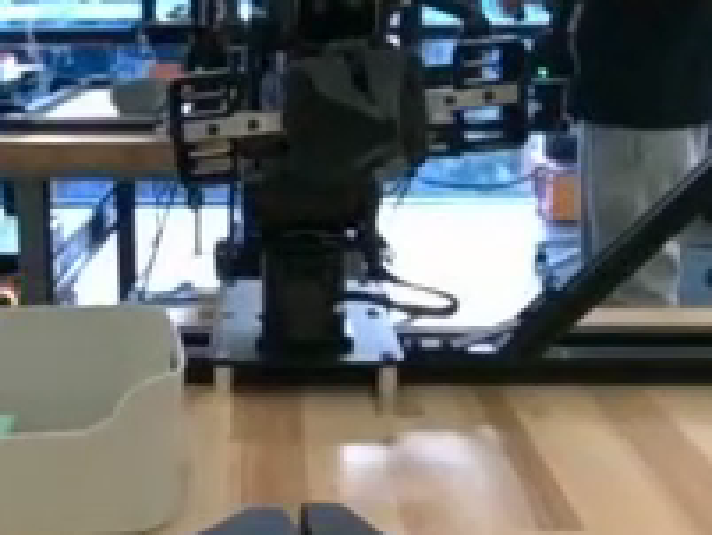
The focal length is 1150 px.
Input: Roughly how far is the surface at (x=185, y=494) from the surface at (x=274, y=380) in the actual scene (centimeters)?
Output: Roughly 17.6 centimeters
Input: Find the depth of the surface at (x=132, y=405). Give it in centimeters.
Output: Roughly 52.1 centimeters
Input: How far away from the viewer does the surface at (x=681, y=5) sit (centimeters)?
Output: Roughly 226.0 centimeters
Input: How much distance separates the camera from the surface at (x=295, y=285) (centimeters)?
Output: Roughly 76.4 centimeters
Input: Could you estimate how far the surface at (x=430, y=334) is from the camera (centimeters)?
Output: Roughly 80.9 centimeters
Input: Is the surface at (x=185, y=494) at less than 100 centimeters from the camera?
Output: Yes
